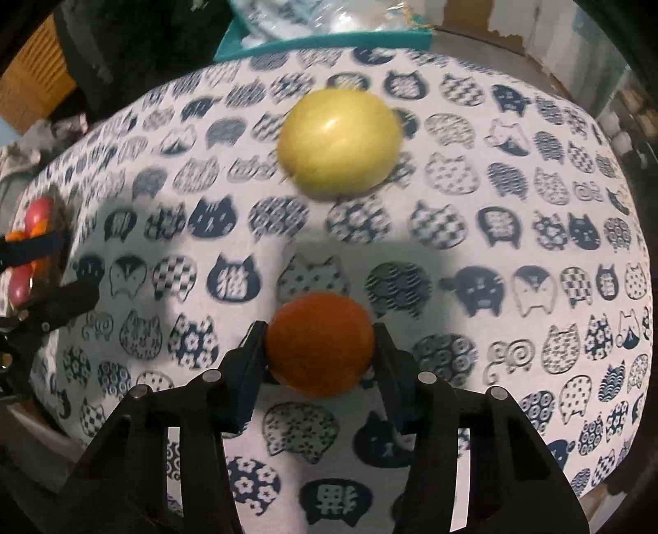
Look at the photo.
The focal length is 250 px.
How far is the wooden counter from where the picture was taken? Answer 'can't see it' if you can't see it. can't see it
Distance of the cat-print tablecloth at (x=494, y=197) from the lens? Answer 'can't see it' if you can't see it. 152 millimetres
please estimate depth for the yellow apple
Answer 'can't see it' if you can't see it. 119 millimetres
camera to point (x=464, y=84) distance pls 157 millimetres
